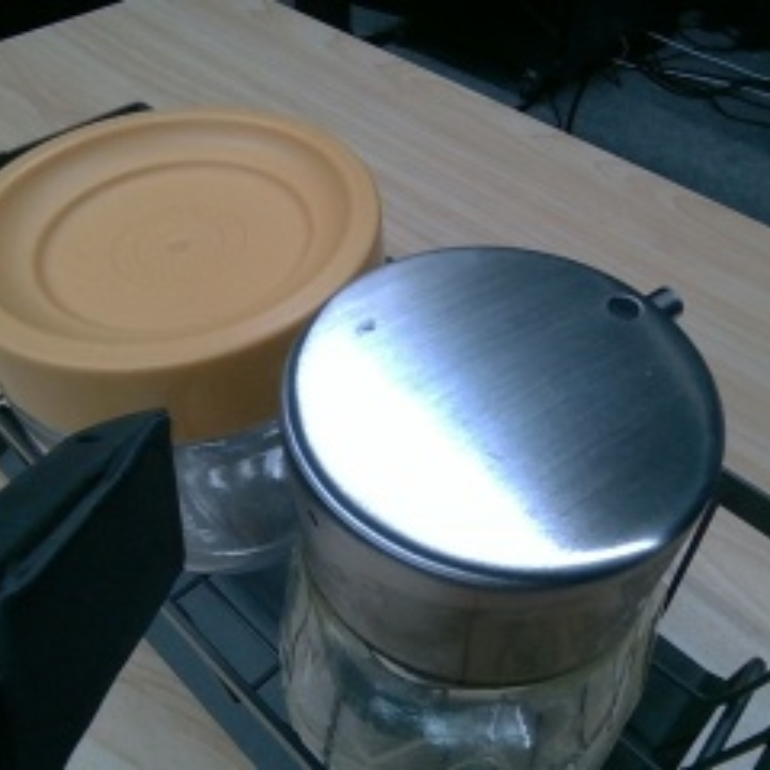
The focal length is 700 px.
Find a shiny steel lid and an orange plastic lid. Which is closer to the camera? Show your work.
Shiny steel lid: pixel (505, 421), depth ≈ 7.7 cm
Orange plastic lid: pixel (155, 248), depth ≈ 13.3 cm
Comparison: 7.7 < 13.3
Closer: shiny steel lid
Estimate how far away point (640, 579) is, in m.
0.070
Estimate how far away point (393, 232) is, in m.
0.342
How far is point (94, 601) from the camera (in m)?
0.067
